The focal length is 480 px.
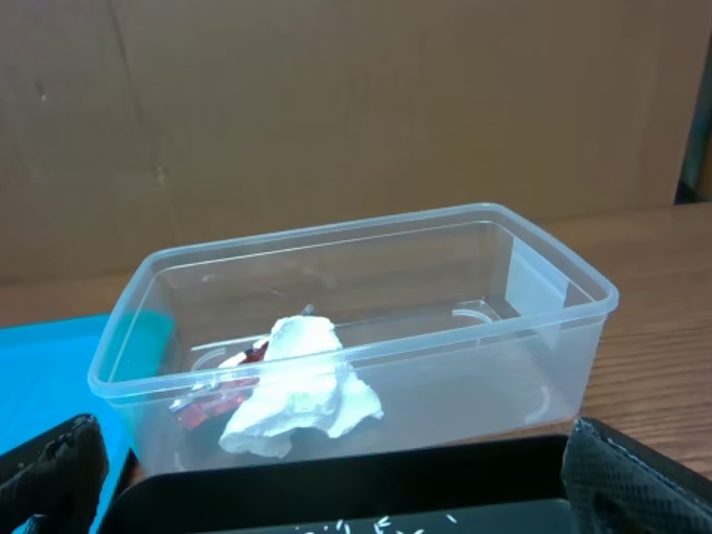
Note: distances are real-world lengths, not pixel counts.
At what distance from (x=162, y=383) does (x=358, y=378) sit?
10.9 centimetres

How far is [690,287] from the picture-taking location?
0.479m

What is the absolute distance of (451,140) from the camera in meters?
0.592

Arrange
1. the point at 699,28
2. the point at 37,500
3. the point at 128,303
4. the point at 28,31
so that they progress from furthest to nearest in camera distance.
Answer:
the point at 699,28 > the point at 28,31 > the point at 128,303 > the point at 37,500

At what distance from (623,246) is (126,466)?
549 mm

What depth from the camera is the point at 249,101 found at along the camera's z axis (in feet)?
1.780

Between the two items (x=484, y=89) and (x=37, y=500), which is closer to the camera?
(x=37, y=500)

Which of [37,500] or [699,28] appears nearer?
[37,500]

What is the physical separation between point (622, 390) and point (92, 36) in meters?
0.596

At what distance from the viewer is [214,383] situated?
0.856ft

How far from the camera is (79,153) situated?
544 mm

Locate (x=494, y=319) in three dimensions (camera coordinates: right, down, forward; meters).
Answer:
(0.127, 0.048, 0.449)

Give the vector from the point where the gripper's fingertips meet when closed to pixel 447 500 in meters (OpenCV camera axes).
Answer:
(0.056, 0.098, 0.181)

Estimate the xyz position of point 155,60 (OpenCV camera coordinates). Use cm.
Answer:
(-22.0, -22.6, 51.1)

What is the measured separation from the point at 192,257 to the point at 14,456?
351mm

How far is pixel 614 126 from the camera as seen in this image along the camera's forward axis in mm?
609

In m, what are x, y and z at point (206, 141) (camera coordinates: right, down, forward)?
(-0.176, -0.148, 0.557)

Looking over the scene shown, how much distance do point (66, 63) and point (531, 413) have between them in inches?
22.20

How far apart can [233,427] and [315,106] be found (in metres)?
0.392

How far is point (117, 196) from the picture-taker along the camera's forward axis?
573mm

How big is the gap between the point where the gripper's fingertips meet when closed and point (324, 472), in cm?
19.0

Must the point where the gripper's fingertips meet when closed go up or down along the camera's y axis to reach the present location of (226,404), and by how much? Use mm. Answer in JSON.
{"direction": "down", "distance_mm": 45}

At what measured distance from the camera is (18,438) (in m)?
0.351

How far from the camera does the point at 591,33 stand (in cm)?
55.7

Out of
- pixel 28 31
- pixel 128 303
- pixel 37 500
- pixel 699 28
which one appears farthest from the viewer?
pixel 699 28

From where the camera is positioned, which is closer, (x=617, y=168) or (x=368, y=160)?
(x=368, y=160)

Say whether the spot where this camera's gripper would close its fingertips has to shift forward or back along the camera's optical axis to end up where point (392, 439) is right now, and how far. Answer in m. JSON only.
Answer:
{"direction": "forward", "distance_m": 0.222}
